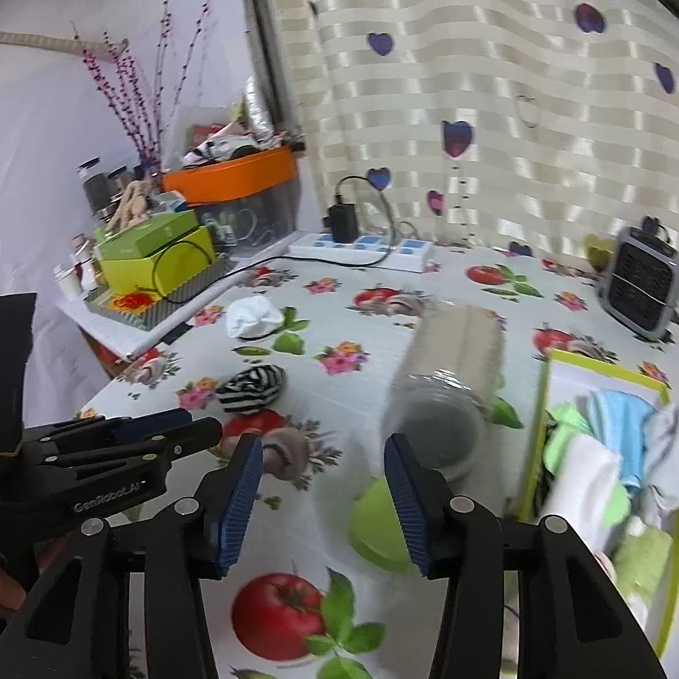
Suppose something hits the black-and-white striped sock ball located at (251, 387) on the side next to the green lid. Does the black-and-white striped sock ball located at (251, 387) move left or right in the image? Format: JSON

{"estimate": "left"}

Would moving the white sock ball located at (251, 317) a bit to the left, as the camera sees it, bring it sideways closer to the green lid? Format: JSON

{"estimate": "no"}

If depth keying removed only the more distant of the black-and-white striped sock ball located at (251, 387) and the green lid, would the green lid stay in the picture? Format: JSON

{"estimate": "yes"}

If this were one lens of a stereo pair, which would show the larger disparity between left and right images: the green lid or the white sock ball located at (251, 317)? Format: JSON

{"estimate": "the green lid"}

